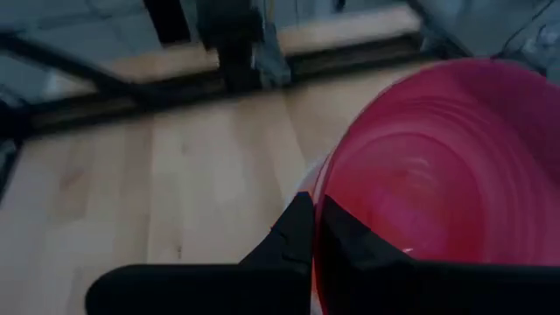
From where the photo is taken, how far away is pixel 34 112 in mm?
465

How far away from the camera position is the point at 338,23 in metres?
0.622

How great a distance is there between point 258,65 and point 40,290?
410 millimetres

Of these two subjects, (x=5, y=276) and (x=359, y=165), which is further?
(x=5, y=276)

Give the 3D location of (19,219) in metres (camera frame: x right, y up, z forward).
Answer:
(-0.353, -0.081, 0.378)

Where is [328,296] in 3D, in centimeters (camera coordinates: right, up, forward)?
(1.3, -3.9, 8.0)

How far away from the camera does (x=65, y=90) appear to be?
0.518 metres

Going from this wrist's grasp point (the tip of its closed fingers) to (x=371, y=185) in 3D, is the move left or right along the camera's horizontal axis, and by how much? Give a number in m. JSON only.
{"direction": "right", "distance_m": 0.038}

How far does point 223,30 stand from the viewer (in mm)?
385

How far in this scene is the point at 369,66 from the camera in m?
0.523

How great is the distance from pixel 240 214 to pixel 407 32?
0.496 m

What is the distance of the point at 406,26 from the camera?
603 mm

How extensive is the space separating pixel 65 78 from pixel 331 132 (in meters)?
0.515

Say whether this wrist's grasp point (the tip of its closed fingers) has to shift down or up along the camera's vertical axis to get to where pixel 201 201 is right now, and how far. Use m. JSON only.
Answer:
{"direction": "down", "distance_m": 0.038}

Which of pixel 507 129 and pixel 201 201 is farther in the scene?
pixel 201 201

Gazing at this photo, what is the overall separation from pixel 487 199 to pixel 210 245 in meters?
0.287

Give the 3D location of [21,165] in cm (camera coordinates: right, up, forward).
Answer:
(-39.9, -1.0, 43.0)

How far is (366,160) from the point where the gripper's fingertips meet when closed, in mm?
57

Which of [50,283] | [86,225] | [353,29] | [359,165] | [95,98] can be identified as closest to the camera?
[359,165]

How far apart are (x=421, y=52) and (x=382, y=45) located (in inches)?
2.87

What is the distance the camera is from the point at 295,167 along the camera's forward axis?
1.333ft

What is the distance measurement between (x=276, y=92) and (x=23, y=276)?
1.396 feet

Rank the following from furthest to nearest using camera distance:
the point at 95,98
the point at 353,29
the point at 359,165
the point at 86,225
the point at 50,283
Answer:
the point at 353,29, the point at 95,98, the point at 86,225, the point at 50,283, the point at 359,165

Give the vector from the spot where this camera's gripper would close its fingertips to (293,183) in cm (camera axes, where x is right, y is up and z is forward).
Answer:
(0.5, -1.5, 28.2)

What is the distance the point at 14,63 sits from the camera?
477mm

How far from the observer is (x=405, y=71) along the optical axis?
521mm

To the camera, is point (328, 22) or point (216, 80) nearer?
point (216, 80)
